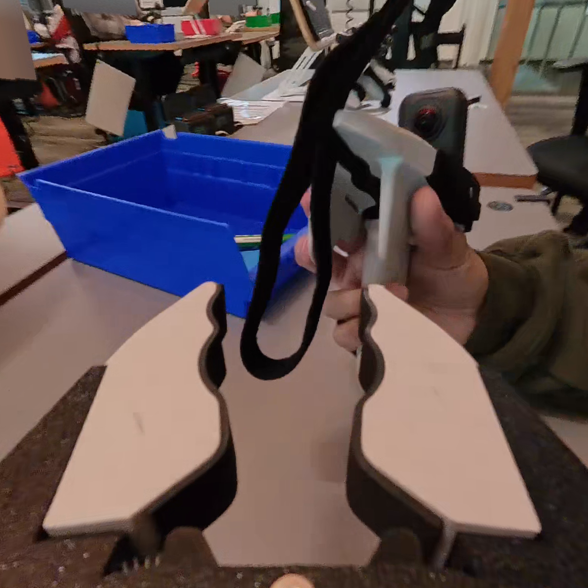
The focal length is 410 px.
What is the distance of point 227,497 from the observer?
74 mm

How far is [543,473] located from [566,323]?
9.90 inches

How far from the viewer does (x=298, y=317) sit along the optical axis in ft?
1.282

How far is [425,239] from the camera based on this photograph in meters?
0.206

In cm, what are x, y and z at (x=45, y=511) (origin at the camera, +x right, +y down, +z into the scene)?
(-3.8, 3.4, 6.0)

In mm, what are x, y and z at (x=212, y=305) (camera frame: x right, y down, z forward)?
(-22, 4, 113)

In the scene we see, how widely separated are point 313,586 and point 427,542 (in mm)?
23

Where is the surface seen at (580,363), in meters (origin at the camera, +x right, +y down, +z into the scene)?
(0.193, 0.049, 0.269)

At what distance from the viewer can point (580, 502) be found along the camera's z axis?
62mm

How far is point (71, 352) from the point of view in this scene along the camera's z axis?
359 millimetres

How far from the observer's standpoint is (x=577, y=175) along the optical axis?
128.2cm

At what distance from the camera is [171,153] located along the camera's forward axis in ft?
1.941

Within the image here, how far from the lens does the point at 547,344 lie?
0.272 metres

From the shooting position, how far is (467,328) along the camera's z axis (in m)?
0.264
